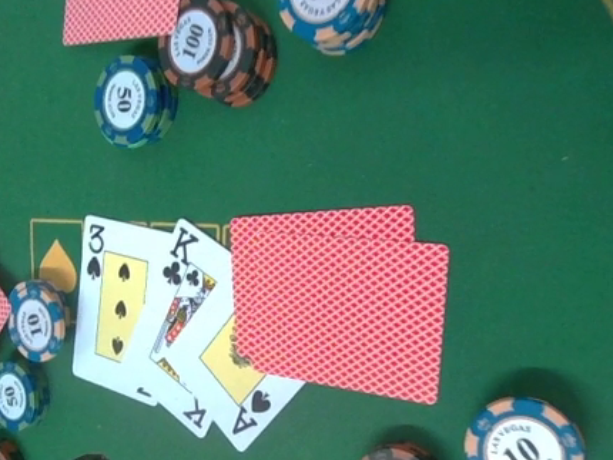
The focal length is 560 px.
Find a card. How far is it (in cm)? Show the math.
Location: (120, 275)
Edge pixels: (113, 389), (126, 223)
Apparent span = sqrt((126 - 113)^2 + (389 - 223)^2) = 167 px
Real span: about 8.7 cm
Depth = focal length * real span / apparent span = 560 * 8.7 / 167 = 29.2 cm
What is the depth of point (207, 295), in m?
0.262
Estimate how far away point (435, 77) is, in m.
0.210
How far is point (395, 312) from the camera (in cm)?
22.4
